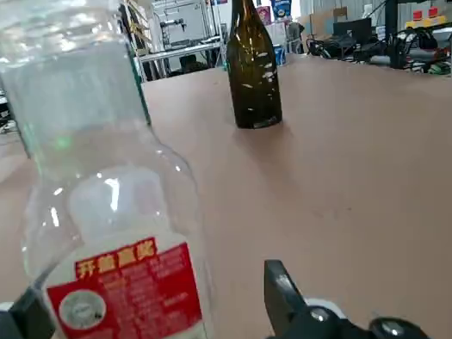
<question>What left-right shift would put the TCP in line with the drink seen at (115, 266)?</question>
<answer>left: 1.2 centimeters</answer>
